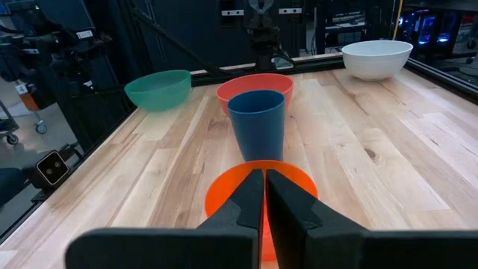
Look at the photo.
To line up with the orange bowl at (x=225, y=185), the gripper should sidestep left.
The vertical direction in the picture that takes the tall dark blue plastic cup to the orange bowl at (x=225, y=185) is down.
